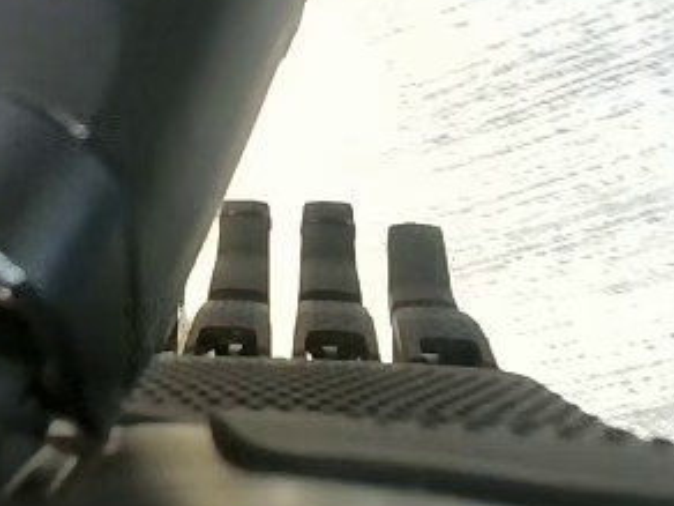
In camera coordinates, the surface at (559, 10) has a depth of 0.524 m.
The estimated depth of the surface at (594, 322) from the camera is 0.588 m.
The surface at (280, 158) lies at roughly 0.584 m from the camera.
